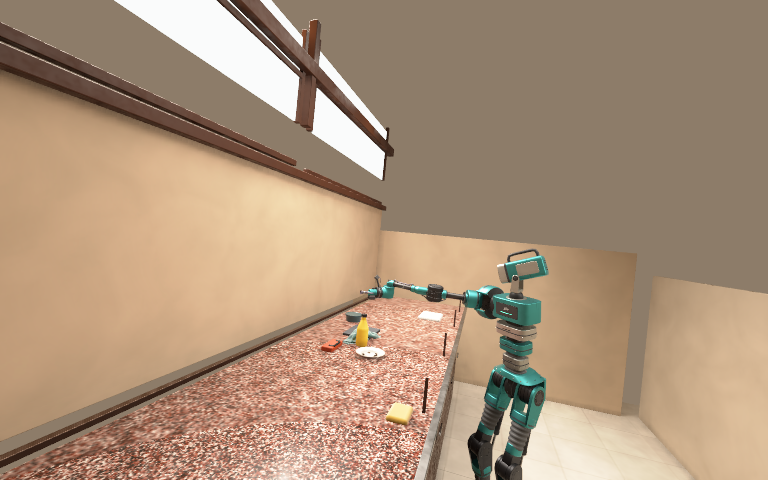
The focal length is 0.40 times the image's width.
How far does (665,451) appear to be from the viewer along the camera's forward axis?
8.742 feet

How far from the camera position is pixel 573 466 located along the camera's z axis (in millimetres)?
2361

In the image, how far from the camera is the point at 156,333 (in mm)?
1291

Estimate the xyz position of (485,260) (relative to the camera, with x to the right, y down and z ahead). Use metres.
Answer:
(1.113, 0.225, 3.583)

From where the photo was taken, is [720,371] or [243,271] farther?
[720,371]

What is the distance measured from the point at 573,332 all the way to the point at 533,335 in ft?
6.88

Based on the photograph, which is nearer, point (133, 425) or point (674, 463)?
point (133, 425)

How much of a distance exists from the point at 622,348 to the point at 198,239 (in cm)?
376.3

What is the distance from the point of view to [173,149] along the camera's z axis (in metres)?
1.29

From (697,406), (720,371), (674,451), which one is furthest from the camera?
(674,451)

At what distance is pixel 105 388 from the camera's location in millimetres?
1129

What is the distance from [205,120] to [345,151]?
4.811ft

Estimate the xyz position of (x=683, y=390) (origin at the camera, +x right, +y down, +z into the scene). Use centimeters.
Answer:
(235.6, 118.4, 257.0)

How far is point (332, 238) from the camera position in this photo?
271.9cm

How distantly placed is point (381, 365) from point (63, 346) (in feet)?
3.85

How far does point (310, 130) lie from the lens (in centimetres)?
218.7

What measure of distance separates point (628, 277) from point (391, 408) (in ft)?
10.23

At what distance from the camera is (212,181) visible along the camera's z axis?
148.2 cm

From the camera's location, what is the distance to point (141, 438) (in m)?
0.91

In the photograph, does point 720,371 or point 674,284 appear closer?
point 720,371

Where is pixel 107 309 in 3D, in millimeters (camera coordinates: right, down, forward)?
(-940, 236, 1111)

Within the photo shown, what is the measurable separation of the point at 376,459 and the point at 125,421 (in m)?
0.76

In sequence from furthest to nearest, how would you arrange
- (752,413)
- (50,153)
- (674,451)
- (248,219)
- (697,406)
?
(674,451), (697,406), (752,413), (248,219), (50,153)
